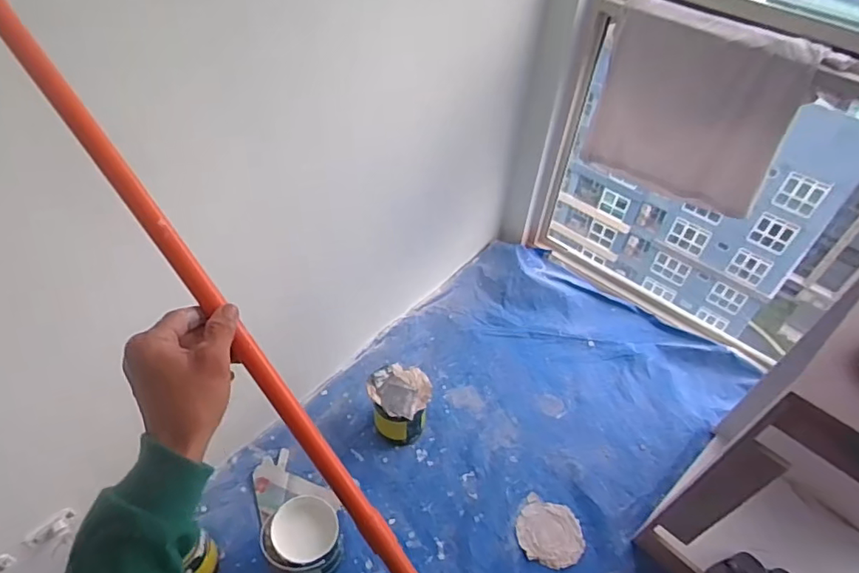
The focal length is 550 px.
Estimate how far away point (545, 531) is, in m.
1.541
